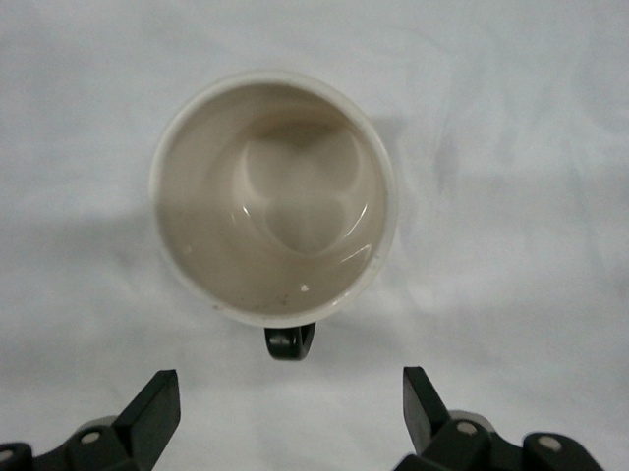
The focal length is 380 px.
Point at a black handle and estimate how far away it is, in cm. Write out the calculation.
Position in the image: (287, 343)
Opposite edges: (266, 345), (312, 340)
Size in the image = sqrt((312 - 266)^2 + (345 - 340)^2) = 46 px
Real size: about 2.6 cm
Distance from the camera = focal length * real size / size in the image = 380 * 2.6 / 46 = 21.5 cm
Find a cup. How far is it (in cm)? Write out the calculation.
Position in the image: (273, 198)
Opposite edges: (177, 114), (368, 281)
Size in the image = sqrt((368 - 177)^2 + (281 - 114)^2) = 254 px
Real size: about 13.3 cm
Distance from the camera = focal length * real size / size in the image = 380 * 13.3 / 254 = 19.9 cm
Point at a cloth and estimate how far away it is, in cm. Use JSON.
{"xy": [494, 102], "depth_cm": 20.4}
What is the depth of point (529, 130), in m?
0.206
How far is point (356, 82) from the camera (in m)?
0.204
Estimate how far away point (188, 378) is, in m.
0.246
